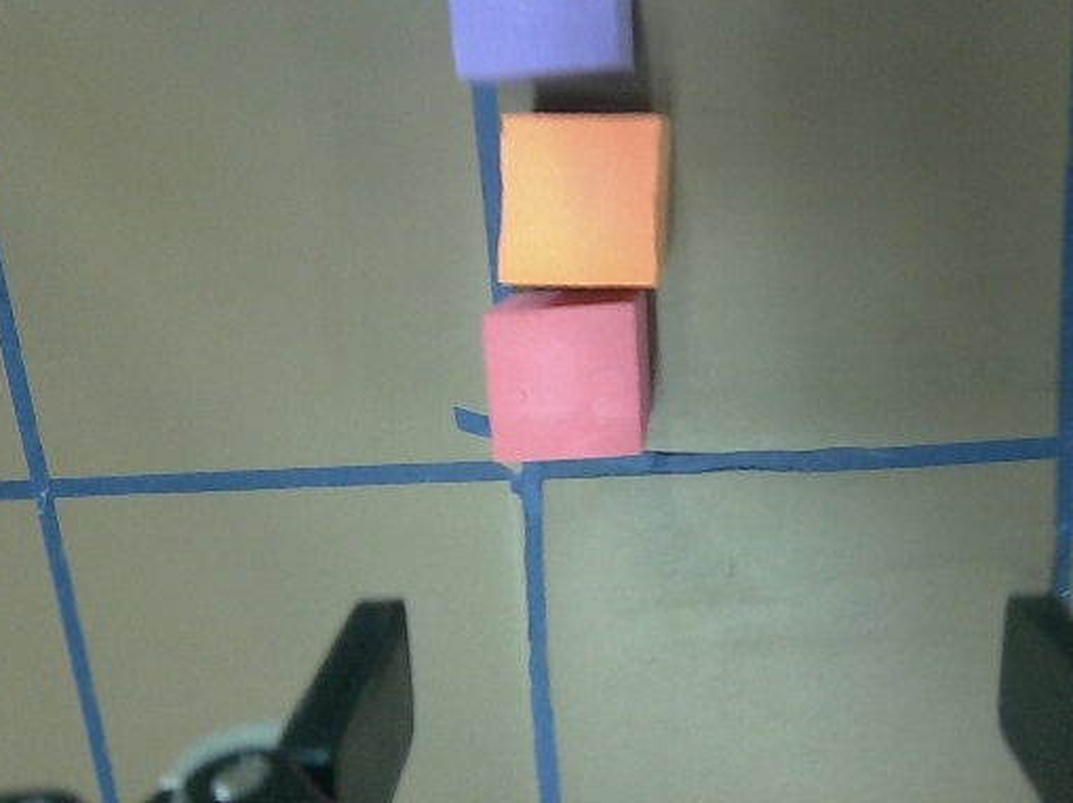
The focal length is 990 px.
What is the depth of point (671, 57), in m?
0.398
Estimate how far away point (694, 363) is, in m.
0.432
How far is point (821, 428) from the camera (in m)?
0.434
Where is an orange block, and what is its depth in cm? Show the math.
Pixel: (582, 175)
Edge pixels: (583, 284), (586, 114)
Size in the image = √((586 - 583)² + (284 - 114)²) = 170 px
Real size ≈ 6.2 cm
Distance from the camera = focal length · real size / size in the image = 990 · 6.2 / 170 = 36.1 cm
